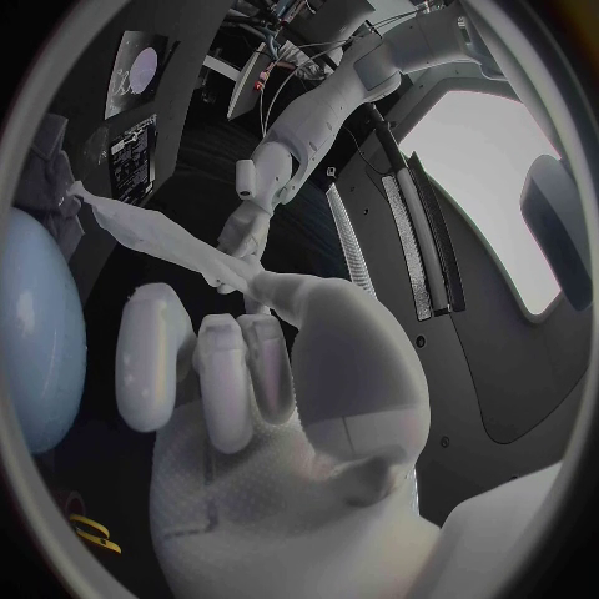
Say the depth of the surface at <444, 321>. Use m.
about 0.95 m
Say the depth of the surface at <200, 231>. Use m.
about 0.83 m
Say the depth of the surface at <233, 147>. Use m.
about 1.48 m
Say the depth of the surface at <296, 204>. Use m.
about 1.72 m
Say the depth of the surface at <360, 126>. Use m.
about 2.00 m
Say the depth of the surface at <316, 202>. Use m.
about 2.16 m
Report the depth value at the surface at <313, 189>. Use m.
about 2.41 m
